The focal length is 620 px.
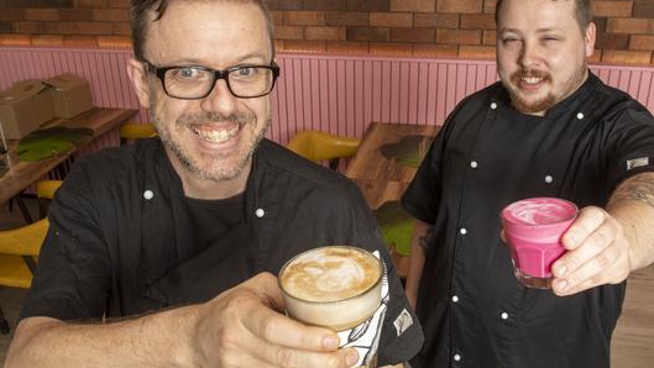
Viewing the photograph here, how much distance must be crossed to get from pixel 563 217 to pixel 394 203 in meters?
2.00

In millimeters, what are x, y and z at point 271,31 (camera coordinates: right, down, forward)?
(-133, -365, 1477)

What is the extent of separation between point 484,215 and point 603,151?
419 millimetres

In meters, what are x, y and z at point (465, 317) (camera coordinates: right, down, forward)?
(0.46, 0.45, 2.08)

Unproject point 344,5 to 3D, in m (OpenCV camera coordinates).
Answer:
(0.13, -1.30, 4.49)

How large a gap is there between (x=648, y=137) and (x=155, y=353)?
1449mm

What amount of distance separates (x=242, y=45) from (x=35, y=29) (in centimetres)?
463

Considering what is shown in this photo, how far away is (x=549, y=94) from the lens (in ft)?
6.49

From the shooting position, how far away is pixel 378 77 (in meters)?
4.52

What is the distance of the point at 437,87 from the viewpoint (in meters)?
4.43

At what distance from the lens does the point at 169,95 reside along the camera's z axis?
138cm

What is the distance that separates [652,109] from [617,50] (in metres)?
0.46

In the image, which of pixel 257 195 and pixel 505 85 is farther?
pixel 505 85

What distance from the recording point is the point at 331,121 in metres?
4.76

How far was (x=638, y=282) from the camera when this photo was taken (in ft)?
13.8

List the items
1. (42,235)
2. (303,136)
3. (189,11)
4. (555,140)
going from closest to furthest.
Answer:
(189,11), (555,140), (42,235), (303,136)

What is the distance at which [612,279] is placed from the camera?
1114 millimetres

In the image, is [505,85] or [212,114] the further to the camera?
[505,85]

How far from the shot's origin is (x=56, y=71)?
5.21m

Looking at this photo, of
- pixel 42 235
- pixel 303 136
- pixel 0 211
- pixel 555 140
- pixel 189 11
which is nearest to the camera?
pixel 189 11

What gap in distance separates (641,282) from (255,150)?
12.0 feet

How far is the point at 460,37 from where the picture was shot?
4.37 m

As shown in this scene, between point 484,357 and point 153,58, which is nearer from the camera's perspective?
point 153,58
